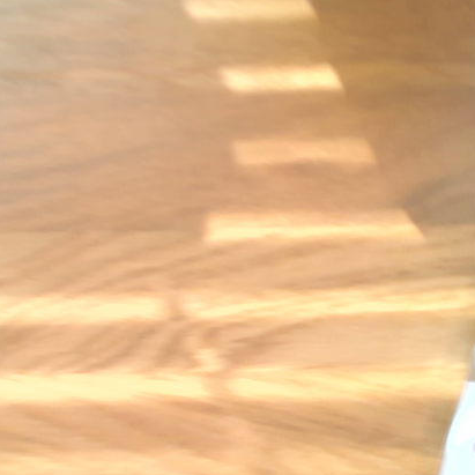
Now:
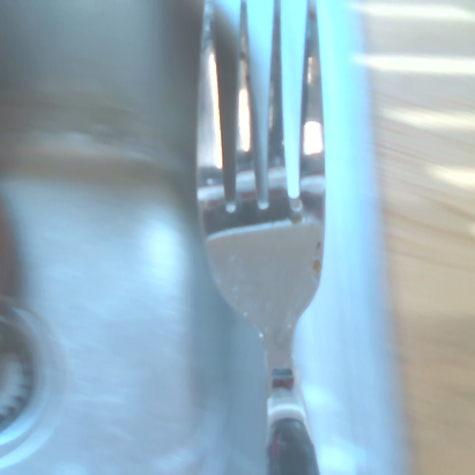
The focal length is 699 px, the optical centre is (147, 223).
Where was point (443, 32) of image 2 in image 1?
out of view
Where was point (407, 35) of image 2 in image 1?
out of view
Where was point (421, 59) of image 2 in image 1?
out of view
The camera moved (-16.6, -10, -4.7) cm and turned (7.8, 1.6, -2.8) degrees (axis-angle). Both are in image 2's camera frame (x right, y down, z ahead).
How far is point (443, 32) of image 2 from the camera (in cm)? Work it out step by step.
In image 1: out of view, so can't triangulate
Estimated depth ~ 32.0 cm
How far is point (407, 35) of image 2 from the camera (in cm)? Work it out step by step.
In image 1: out of view, so can't triangulate
Estimated depth ~ 32.0 cm
